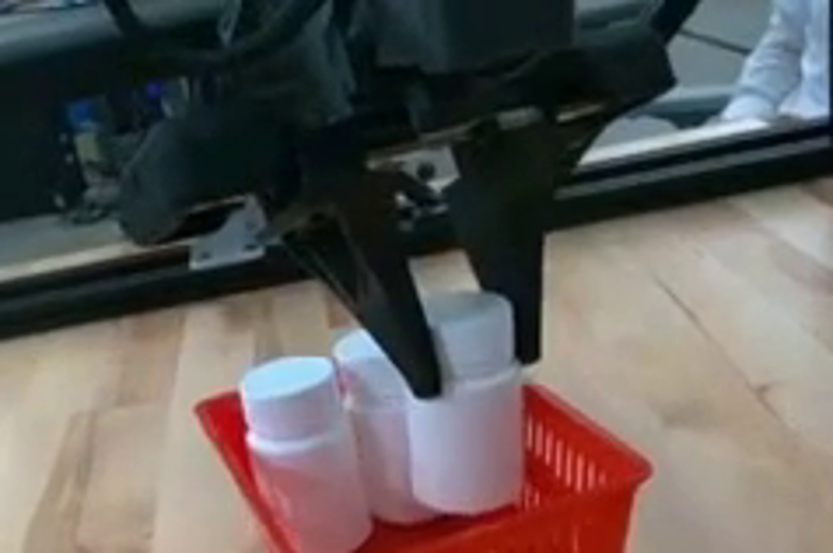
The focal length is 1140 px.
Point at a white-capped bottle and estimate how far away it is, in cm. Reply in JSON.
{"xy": [288, 390], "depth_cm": 38.6}
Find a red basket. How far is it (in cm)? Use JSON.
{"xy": [537, 551], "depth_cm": 34.3}
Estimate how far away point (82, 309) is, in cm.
74.0
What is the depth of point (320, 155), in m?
0.340
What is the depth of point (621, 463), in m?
0.348
